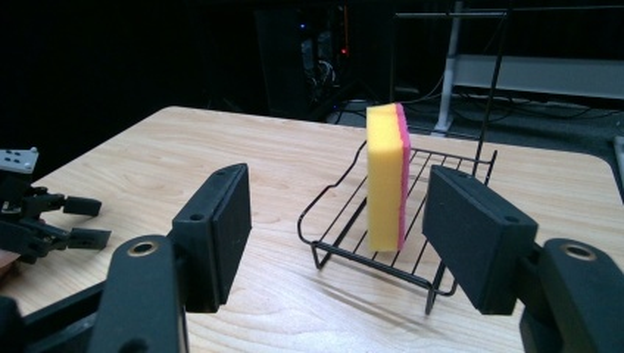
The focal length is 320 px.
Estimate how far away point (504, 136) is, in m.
1.62
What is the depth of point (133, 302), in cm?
5.1
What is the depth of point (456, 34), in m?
1.38
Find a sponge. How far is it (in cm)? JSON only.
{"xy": [386, 127], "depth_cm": 24.1}
